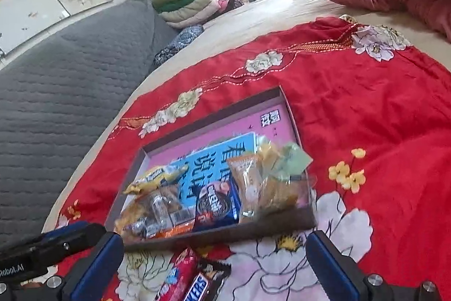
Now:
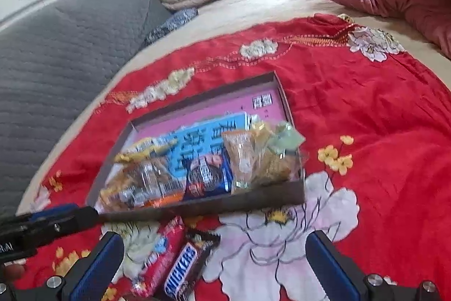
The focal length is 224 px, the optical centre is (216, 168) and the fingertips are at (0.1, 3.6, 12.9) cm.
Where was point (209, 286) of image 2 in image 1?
out of view
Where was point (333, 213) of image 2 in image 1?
[345, 237]
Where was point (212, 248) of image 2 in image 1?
[223, 277]
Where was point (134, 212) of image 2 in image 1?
[146, 242]
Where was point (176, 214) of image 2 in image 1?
[187, 245]
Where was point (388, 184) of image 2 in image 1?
[403, 199]
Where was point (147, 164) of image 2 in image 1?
[157, 195]
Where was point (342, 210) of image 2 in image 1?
[354, 233]
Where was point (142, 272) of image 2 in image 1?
out of view
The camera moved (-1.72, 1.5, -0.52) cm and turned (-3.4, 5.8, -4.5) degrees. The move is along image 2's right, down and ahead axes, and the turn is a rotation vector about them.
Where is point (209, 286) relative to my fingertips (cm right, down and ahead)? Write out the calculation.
In image 1: out of view, so can't triangulate
Estimated depth ≈ 18.3 cm
Right of the camera ≈ -0.6 cm
Down from the camera ≈ 10.7 cm
Offset = (right, down, depth) − fingertips = (-0.6, 10.7, 18.3) − (0.1, 3.6, 12.9) = (-0.7, 7.1, 5.4) cm
Between the fingers? no
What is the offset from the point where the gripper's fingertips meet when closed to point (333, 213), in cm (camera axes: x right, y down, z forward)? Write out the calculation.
In image 1: (345, 237)
Lens distortion: too large to triangulate
Estimated depth ≈ 17.4 cm
Right of the camera ≈ 10.3 cm
Down from the camera ≈ 3.9 cm
Offset = (right, down, depth) − fingertips = (10.3, 3.9, 17.4) − (0.1, 3.6, 12.9) = (10.2, 0.3, 4.5) cm
Between the fingers? no
